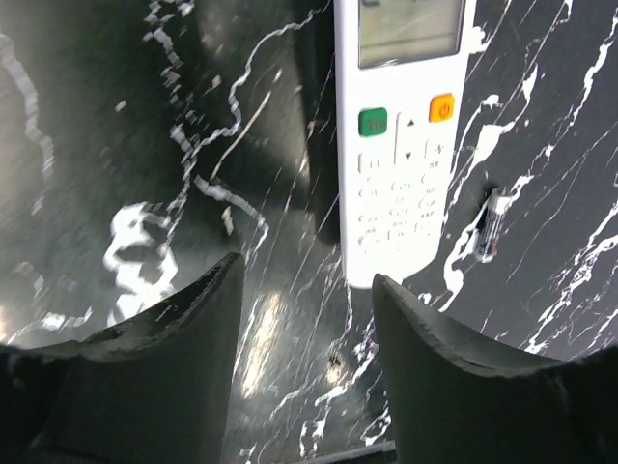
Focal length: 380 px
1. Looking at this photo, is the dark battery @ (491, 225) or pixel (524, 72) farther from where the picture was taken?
The dark battery @ (491, 225)
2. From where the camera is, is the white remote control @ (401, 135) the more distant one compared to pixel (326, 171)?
No
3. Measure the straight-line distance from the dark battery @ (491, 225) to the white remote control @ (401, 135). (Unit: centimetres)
9.9 centimetres
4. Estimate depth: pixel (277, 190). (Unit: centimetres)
15.0 centimetres
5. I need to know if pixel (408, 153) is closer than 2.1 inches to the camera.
No
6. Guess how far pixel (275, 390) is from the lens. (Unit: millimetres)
222 millimetres
